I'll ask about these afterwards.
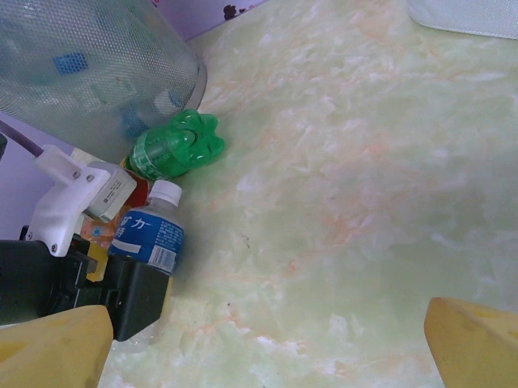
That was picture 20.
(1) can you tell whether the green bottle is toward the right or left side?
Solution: Left
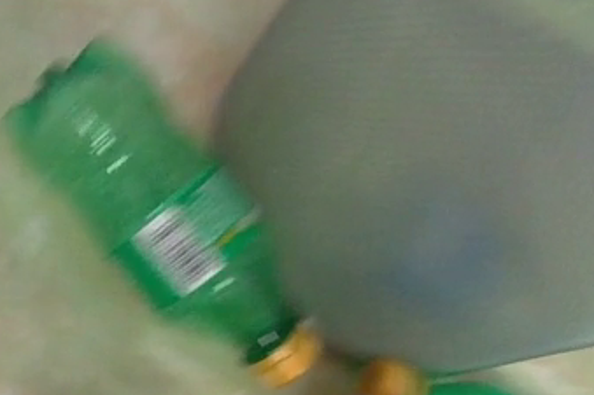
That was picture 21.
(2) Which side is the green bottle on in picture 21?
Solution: Left
